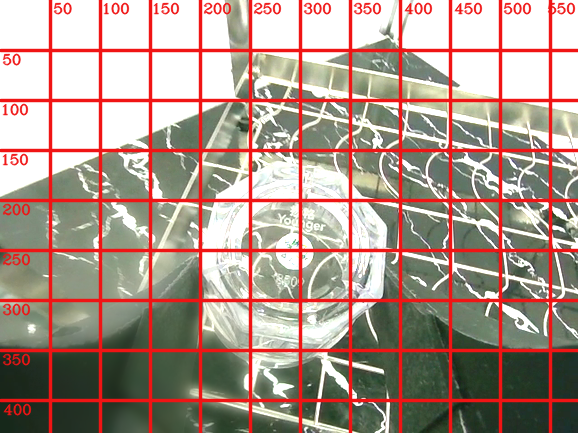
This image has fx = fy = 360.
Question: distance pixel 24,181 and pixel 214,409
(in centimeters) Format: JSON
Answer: {"answer_cm": 26.7}

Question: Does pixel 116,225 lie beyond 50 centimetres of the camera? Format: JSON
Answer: {"answer": false}

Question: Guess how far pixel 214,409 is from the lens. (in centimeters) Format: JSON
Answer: {"answer_cm": 22.9}

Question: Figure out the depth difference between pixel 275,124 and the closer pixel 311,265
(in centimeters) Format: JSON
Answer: {"answer_cm": 26.2}

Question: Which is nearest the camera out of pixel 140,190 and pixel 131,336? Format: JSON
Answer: {"answer": "pixel 131,336"}

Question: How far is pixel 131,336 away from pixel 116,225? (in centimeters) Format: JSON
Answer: {"answer_cm": 25.6}

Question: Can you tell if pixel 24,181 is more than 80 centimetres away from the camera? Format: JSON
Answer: {"answer": false}

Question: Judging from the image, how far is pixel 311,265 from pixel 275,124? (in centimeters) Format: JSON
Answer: {"answer_cm": 28.8}

